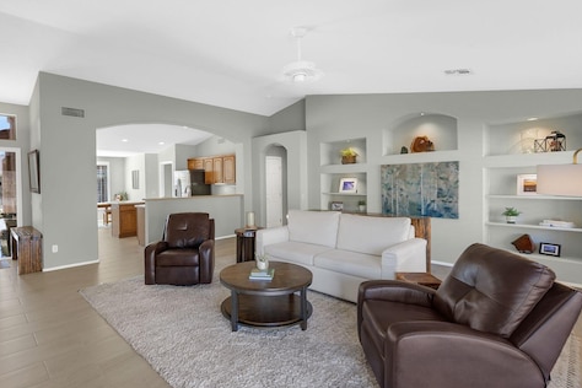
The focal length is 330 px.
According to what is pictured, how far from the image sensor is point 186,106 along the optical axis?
6.31 meters

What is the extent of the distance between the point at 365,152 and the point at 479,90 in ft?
6.92

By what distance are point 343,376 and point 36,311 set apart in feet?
10.0

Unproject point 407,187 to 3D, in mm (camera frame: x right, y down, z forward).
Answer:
(1862, -113, 5701)

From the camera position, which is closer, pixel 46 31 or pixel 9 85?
pixel 46 31

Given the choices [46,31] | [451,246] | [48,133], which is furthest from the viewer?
[451,246]

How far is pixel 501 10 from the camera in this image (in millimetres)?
2668

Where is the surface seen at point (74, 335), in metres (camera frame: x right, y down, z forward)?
(-1.87, 1.22, 2.68)

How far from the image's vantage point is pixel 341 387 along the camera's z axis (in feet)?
7.08

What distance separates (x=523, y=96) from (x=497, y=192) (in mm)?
1354

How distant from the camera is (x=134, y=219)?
7711 mm

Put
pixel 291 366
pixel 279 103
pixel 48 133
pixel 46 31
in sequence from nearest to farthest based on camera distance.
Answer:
1. pixel 291 366
2. pixel 46 31
3. pixel 48 133
4. pixel 279 103

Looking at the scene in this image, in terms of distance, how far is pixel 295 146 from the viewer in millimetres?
6910

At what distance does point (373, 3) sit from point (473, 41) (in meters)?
1.14

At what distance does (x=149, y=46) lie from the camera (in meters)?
3.95

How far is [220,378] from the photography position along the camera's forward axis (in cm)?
217

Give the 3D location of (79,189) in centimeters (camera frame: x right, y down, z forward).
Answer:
(-329, -7, 481)

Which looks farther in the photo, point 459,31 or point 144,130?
point 144,130

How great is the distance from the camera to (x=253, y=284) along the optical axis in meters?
2.84

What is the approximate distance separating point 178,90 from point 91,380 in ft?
16.1

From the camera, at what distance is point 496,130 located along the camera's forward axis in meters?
5.25

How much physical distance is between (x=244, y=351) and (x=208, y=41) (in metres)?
3.31

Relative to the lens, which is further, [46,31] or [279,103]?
[279,103]
